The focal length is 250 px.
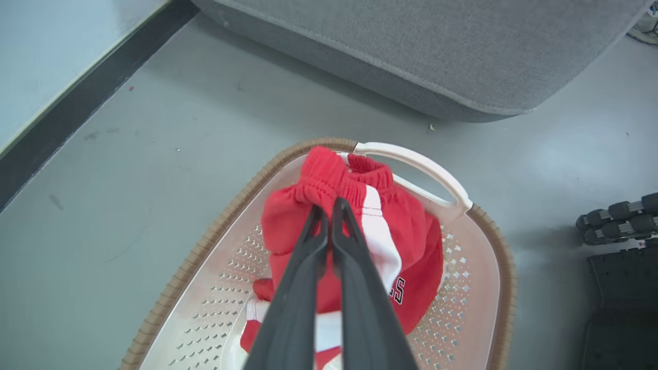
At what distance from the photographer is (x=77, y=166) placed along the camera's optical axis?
1.177 ft

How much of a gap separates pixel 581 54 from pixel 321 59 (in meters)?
0.285

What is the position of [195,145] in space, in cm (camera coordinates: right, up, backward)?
(-21.4, 8.1, -39.2)

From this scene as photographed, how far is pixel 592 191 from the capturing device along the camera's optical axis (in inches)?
17.03

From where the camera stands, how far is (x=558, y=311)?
0.356 metres

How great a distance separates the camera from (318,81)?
1.493 ft

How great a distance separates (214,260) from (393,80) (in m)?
0.294

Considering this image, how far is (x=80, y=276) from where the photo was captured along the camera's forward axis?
0.313m

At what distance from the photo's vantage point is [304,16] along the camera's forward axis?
29.5 centimetres

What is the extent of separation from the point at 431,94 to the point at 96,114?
1.692 feet

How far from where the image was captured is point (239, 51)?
457 millimetres

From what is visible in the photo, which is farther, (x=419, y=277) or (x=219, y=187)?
(x=219, y=187)

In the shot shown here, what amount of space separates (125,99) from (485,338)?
578 millimetres

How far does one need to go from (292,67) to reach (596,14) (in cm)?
40.6

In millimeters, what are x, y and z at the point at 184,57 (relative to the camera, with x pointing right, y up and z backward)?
(-267, 253, -443)

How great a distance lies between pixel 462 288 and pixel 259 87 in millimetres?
431

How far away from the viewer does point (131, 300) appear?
12.26 inches

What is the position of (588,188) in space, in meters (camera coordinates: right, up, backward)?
(0.469, 0.014, -0.434)

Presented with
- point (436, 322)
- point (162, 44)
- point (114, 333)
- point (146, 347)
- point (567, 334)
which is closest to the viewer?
point (146, 347)

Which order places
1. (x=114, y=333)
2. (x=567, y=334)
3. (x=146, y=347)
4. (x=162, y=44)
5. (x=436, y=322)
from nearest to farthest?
(x=146, y=347) < (x=436, y=322) < (x=114, y=333) < (x=567, y=334) < (x=162, y=44)

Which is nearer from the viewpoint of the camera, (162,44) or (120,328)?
(120,328)

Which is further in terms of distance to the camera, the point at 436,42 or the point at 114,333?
the point at 114,333

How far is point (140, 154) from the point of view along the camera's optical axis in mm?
377
